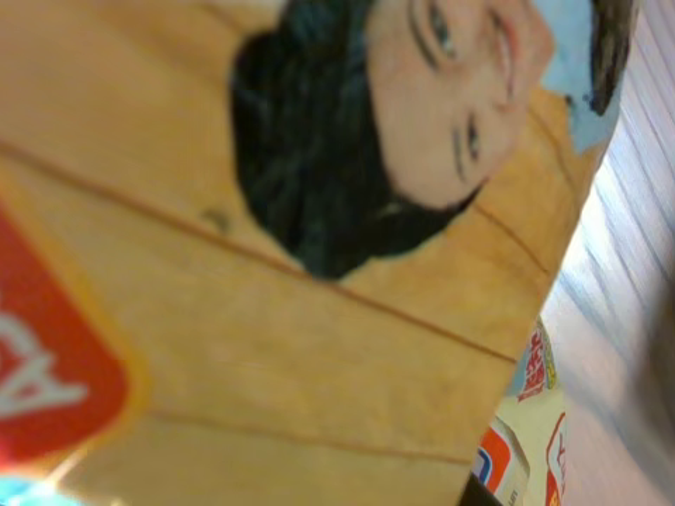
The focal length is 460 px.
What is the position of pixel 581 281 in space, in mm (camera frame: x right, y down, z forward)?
(101, 12, 185)

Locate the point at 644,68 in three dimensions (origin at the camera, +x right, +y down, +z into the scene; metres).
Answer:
(0.109, -0.066, 0.157)

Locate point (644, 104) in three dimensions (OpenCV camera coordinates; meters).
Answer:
(0.111, -0.053, 0.159)

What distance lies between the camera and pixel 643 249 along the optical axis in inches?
6.53

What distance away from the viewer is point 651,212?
0.162 meters

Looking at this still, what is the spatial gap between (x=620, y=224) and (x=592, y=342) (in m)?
0.050

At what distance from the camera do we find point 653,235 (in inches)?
6.41

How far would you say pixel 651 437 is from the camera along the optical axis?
0.173 metres

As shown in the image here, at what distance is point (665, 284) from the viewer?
0.162 metres

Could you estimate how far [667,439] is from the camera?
169mm

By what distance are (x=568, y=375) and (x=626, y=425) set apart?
0.090 ft

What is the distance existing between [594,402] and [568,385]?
11 millimetres

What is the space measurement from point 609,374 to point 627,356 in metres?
0.011

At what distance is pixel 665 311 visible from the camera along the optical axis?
163 mm

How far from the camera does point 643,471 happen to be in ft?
0.578

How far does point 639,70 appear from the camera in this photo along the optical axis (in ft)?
0.520
